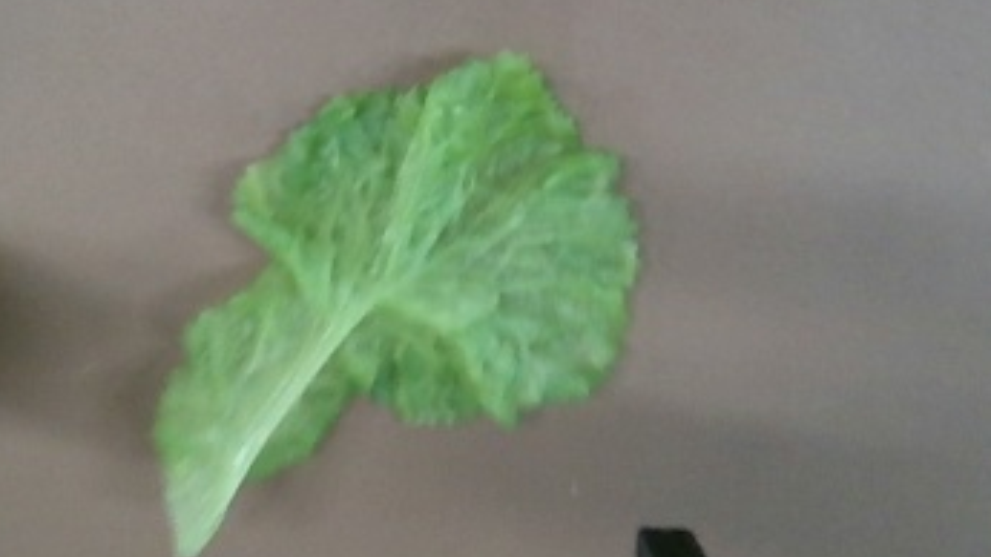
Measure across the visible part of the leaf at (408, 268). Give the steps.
Real size ≈ 14.4 cm
Endpoints: (179, 362), (618, 183)
Apparent size = √((618 - 179)² + (362 - 183)²) = 474 px
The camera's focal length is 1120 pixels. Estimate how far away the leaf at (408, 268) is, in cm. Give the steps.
Distance = focal length × real size / apparent size = 1120 × 14.4 / 474 = 34.0 cm
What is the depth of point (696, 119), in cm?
34.6
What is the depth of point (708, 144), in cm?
34.7
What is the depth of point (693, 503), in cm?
36.3
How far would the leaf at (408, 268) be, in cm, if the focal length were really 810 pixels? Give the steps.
Distance = focal length × real size / apparent size = 810 × 14.4 / 474 = 24.6 cm
